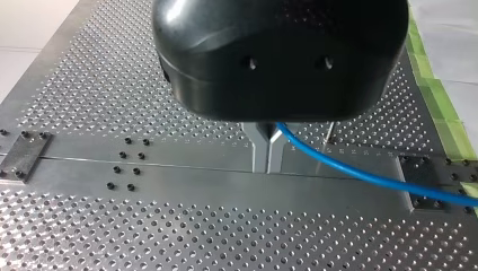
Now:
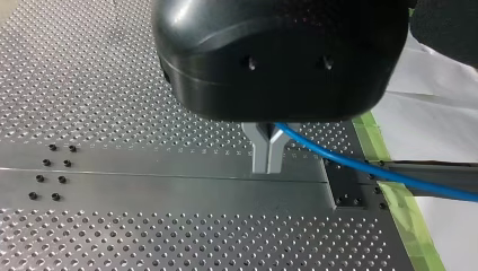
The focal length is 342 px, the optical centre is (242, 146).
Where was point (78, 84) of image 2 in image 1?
[150, 81]
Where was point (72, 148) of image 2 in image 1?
[146, 141]
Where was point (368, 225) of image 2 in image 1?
[450, 230]
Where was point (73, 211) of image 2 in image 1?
[147, 202]
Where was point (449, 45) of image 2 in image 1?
out of view
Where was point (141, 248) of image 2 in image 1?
[209, 241]
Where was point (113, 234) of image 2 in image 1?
[183, 225]
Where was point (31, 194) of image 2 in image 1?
[108, 184]
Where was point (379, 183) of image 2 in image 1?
[463, 184]
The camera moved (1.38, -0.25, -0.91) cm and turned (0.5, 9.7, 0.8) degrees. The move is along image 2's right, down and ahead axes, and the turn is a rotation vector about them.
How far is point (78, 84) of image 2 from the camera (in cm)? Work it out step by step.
In image 1: (150, 81)
Lens distortion: small
Without the rotation = (150, 81) rotated by (-0.5, -9.7, -0.8) degrees = (84, 82)
Parallax in x = 84 - 78 = 6 px, too small to triangulate
Estimated depth: about 64.8 cm
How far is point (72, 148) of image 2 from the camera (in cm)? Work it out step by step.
In image 1: (146, 141)
Lens distortion: small
Without the rotation = (146, 141) rotated by (-0.5, -9.7, -0.8) degrees = (80, 146)
Parallax in x = 80 - 72 = 8 px, too small to triangulate
Estimated depth: about 54.6 cm
